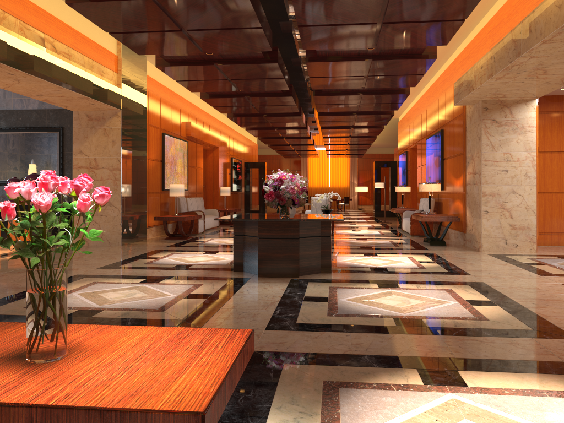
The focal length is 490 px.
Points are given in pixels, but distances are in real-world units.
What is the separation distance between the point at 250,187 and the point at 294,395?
2019 centimetres

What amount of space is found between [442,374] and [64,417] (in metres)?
2.27

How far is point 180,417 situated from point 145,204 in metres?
10.3

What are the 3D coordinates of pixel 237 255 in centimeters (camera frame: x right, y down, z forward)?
(-60, 86, 658)

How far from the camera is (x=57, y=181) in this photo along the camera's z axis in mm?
1510

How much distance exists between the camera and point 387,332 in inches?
146

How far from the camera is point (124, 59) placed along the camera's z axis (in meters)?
9.96

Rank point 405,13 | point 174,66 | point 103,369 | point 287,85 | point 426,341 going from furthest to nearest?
point 287,85
point 174,66
point 405,13
point 426,341
point 103,369

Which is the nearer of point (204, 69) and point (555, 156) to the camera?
point (204, 69)

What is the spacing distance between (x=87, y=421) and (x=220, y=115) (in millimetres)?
17943

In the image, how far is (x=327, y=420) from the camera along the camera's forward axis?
2268 millimetres

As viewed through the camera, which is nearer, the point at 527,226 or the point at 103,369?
the point at 103,369

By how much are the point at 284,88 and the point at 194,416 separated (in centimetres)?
963

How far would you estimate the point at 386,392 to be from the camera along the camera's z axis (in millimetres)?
2589

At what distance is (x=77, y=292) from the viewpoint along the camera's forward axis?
519cm

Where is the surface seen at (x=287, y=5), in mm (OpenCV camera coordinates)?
(87, -3082, 8080)

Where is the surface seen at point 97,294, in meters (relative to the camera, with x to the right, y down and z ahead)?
(-1.92, 1.07, 5.08)

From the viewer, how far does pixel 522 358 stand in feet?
10.3

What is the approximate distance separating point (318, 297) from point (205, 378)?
366cm

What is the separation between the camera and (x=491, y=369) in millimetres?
2921

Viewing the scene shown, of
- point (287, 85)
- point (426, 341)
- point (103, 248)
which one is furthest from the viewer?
point (287, 85)

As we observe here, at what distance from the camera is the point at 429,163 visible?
1313 centimetres

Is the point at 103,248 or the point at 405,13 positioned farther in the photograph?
the point at 103,248
